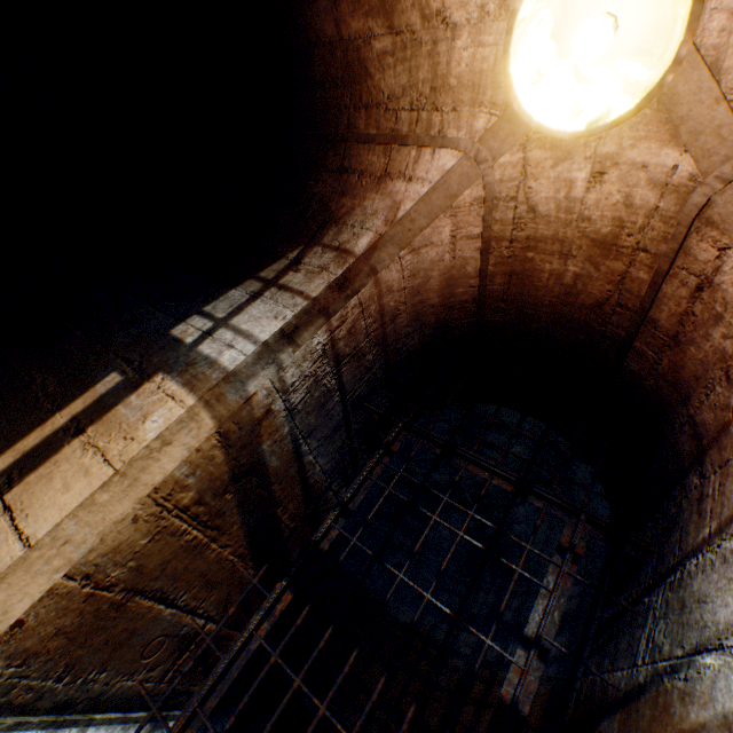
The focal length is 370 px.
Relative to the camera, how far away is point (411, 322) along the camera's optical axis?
2.43 metres

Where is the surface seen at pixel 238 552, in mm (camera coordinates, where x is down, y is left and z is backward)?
(1008, 691, -1984)

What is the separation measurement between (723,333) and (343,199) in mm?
1945

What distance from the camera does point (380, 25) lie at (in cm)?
179

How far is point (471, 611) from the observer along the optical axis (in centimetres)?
416

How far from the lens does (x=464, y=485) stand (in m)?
4.77

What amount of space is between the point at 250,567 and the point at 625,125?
9.28 feet

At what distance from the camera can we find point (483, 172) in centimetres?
183

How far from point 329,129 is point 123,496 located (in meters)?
2.23

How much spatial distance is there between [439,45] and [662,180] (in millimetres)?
1154

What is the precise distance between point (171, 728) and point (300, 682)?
59cm

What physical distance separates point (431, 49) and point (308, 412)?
1887 mm

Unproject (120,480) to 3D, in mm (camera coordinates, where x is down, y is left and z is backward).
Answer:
(425, 916, -1366)

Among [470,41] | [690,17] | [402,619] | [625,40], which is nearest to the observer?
[690,17]

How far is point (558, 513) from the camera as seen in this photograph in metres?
1.92

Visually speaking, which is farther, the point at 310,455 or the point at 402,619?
the point at 402,619

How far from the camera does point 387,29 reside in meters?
1.78

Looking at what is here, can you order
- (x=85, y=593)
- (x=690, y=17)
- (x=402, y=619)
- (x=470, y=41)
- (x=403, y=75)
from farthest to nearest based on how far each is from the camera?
(x=402, y=619) → (x=403, y=75) → (x=470, y=41) → (x=85, y=593) → (x=690, y=17)

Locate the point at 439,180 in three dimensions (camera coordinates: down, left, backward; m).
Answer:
(-0.97, -0.38, -1.90)

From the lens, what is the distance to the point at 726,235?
137cm

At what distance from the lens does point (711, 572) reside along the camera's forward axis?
45.6 inches

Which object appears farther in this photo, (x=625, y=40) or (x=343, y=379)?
(x=343, y=379)

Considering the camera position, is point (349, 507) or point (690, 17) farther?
point (349, 507)
